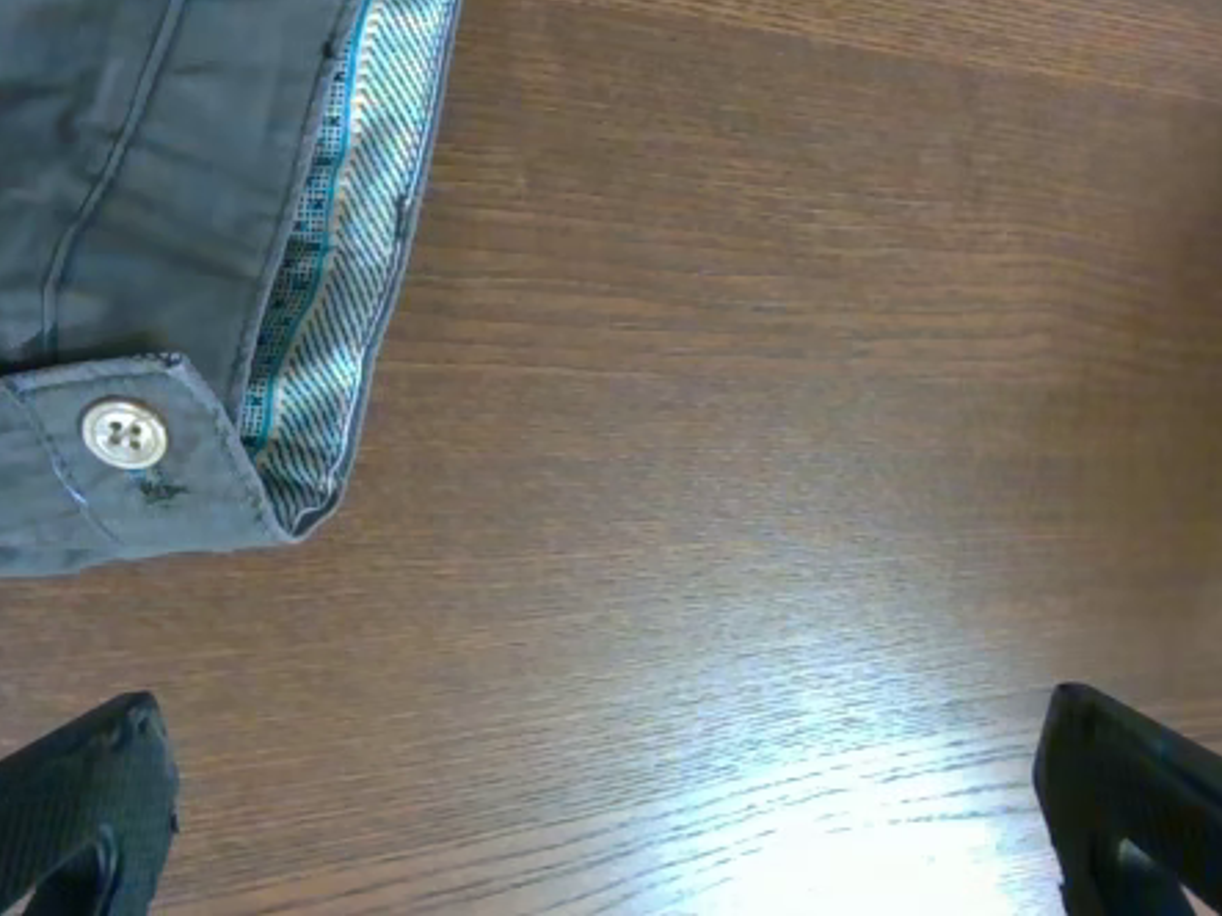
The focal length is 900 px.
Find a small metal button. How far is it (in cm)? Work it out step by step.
Location: (122, 429)
Edges: (84, 433), (166, 433)
Apparent size = 166 - 84 = 82 px
Actual size ≈ 1.5 cm
Distance from the camera = focal length · actual size / apparent size = 900 · 1.5 / 82 = 16.5 cm
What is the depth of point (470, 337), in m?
0.25
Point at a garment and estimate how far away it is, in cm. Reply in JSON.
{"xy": [86, 120], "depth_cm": 18.7}
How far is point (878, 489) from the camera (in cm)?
30.1
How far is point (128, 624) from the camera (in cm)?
22.5
